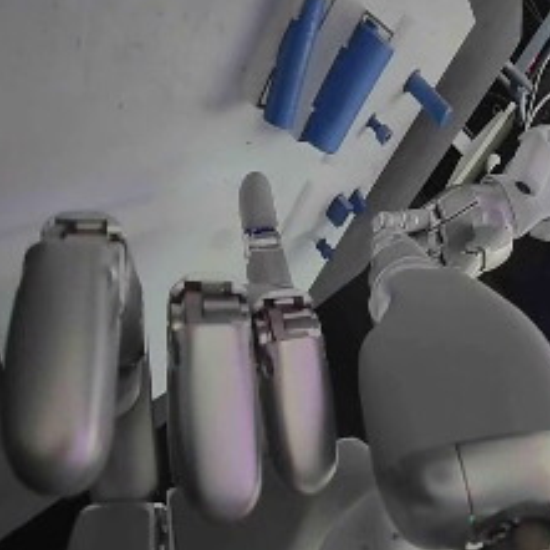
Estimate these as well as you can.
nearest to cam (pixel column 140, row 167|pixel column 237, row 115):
pixel column 140, row 167
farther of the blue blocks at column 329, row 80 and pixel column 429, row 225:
pixel column 429, row 225
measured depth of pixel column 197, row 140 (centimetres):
15.3
